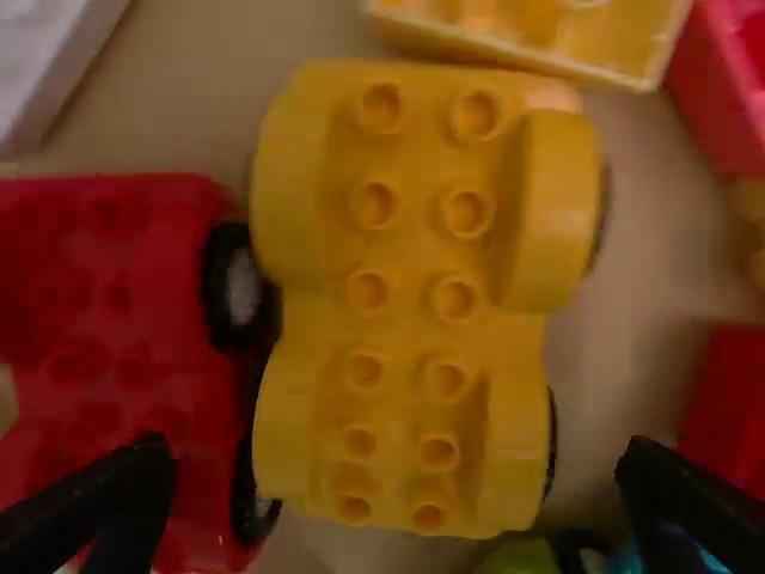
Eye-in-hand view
Sideways and up-down adjustment to point the claw at the lighter yellow brick in mm?
Answer:
21mm to the right / 77mm up
Tool tip moves 30mm along its heading. Still short of the lighter yellow brick afterwards? Reply YES or NO.
Answer:
NO
